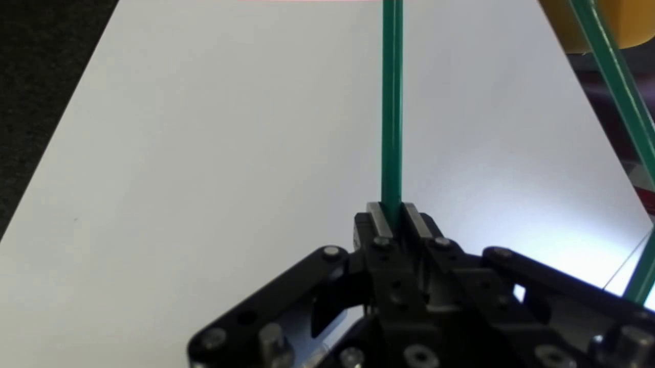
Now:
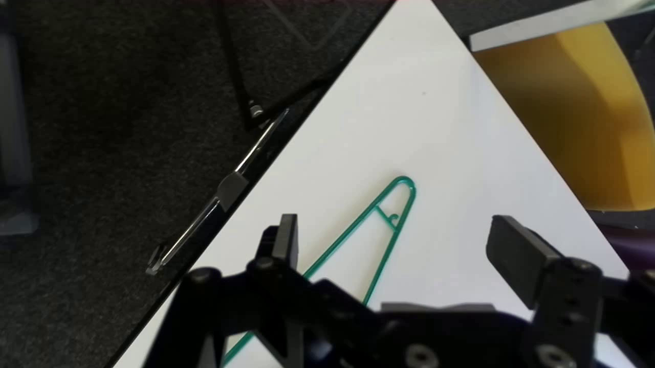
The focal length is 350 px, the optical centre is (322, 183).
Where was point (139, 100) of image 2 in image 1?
out of view
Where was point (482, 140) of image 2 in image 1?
out of view
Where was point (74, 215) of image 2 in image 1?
out of view
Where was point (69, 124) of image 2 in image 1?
out of view
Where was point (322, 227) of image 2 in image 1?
[221, 97]
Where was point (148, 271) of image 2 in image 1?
hidden
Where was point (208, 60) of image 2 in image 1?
out of view
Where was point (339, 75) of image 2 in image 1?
out of view
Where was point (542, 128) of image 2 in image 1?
out of view
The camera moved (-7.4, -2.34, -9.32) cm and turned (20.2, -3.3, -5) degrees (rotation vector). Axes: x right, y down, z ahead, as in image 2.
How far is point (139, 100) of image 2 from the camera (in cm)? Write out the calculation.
In image 1: out of view, so can't triangulate
Estimated depth ≈ 98.9 cm
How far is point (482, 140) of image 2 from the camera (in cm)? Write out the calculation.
In image 1: out of view, so can't triangulate
Estimated depth ≈ 52.1 cm
